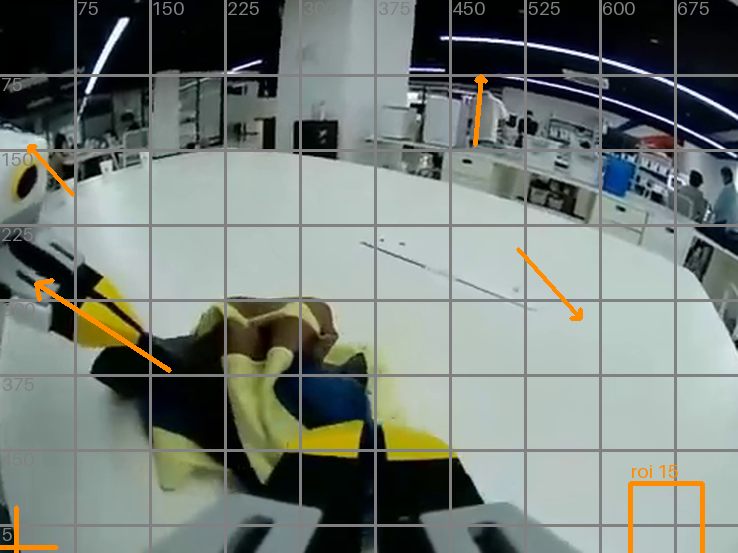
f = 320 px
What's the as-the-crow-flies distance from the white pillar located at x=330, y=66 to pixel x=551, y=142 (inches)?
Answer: 78.3 inches
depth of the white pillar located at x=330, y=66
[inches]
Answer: 96.5 inches
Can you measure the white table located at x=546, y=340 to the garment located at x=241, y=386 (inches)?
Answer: 12.6 inches
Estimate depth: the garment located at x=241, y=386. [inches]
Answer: 5.2 inches
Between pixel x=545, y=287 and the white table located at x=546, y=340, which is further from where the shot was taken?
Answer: Pixel x=545, y=287
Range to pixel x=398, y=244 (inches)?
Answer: 20.5 inches
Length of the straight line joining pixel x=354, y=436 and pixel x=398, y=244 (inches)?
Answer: 17.3 inches
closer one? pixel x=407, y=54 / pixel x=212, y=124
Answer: Pixel x=407, y=54
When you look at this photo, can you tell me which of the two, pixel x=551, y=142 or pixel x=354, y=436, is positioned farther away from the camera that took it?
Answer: Pixel x=551, y=142
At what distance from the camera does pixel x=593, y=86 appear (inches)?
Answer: 159.5 inches
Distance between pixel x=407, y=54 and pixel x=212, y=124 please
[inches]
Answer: 168.4 inches
